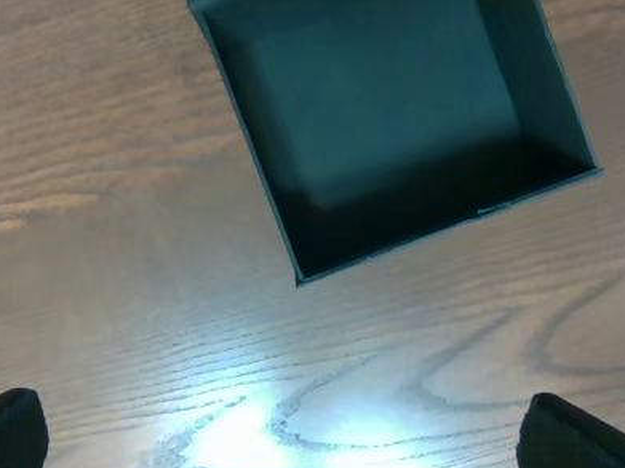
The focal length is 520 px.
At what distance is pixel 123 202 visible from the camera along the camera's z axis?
0.391 meters

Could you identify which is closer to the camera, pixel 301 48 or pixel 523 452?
pixel 523 452

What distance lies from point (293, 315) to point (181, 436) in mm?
132

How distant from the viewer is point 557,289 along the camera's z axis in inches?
16.08

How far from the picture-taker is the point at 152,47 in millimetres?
386

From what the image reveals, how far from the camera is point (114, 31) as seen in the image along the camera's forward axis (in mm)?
384

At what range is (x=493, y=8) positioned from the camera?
14.67 inches

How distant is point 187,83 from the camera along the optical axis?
388mm

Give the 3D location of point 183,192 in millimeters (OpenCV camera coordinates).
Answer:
(-100, -32, 393)

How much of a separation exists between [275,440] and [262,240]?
0.158m

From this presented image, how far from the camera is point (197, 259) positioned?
1.299 feet

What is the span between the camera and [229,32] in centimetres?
36.1

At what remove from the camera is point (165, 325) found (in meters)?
0.398

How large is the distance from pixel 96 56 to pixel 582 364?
1.450 feet

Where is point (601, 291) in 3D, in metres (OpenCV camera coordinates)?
(0.220, 0.044, 0.410)

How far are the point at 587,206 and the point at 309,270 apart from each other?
22.7 centimetres

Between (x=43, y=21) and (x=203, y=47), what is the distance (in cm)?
12.5

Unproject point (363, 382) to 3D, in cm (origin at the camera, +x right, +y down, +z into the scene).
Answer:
(3.9, 11.5, 40.7)

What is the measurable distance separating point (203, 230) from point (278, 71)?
0.134 m

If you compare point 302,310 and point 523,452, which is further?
point 302,310

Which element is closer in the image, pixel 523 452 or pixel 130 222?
pixel 523 452
